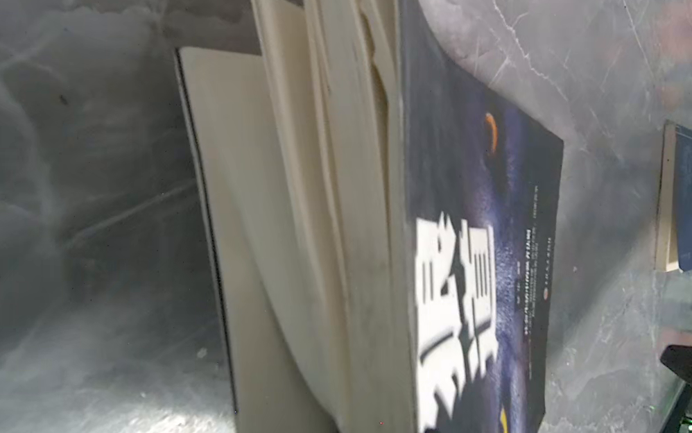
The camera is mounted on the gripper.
Identify the one closer to the camera: the spot at [571, 338] or the spot at [159, 115].
Answer:
the spot at [159, 115]
Identify the one closer to the camera: the spot at [29, 189] or the spot at [602, 46].
Answer:
the spot at [29, 189]
Identify the one closer to the camera: the spot at [562, 294] or the spot at [76, 215].
Answer:
the spot at [76, 215]
What depth does the camera see the spot at [171, 165] at? Roughly is fine.
Answer:
about 13 centimetres
What distance separates the spot at [602, 46] from the spot at [76, 215]? Roughly is fine.
Answer:
about 33 centimetres
Based on this photo, what's the distance between the spot at [159, 115] and the spot at [571, 338]? Roughly is fine.
Answer:
about 29 centimetres
